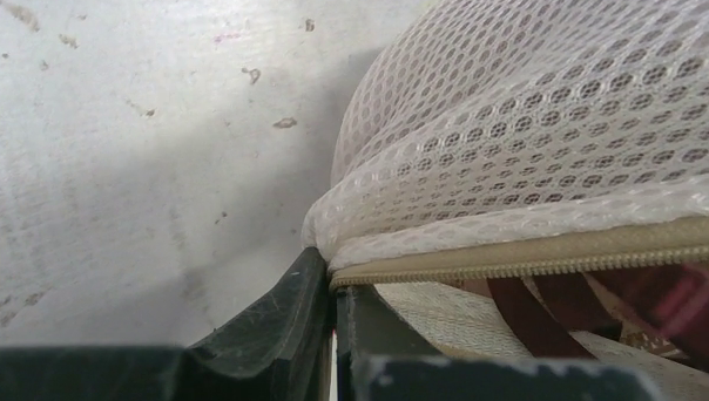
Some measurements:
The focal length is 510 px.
Question: What depth does the camera see the point at column 15, row 162 at in cm?
Answer: About 15.0cm from the camera.

Question: Compute the depth of the point at column 627, row 256 in camera coordinates. (Unit: cm)
Answer: Around 8.2cm.

Question: The point at column 391, row 242 vs the point at column 208, row 272: is the first one nearer the camera? Yes or no?
Answer: Yes

Question: Where along the depth axis is the point at column 143, row 296, counting from the camera in cm?
Answer: Roughly 17.6cm from the viewpoint.

Question: In terms of distance from the camera, by what margin does the point at column 268, row 274 exceed the point at column 279, row 320 in cm?
Answer: About 11.9cm.

Question: What's the length of the vector from the point at column 391, row 242 to the point at column 143, row 296 in cm?
Answer: Roughly 10.9cm.

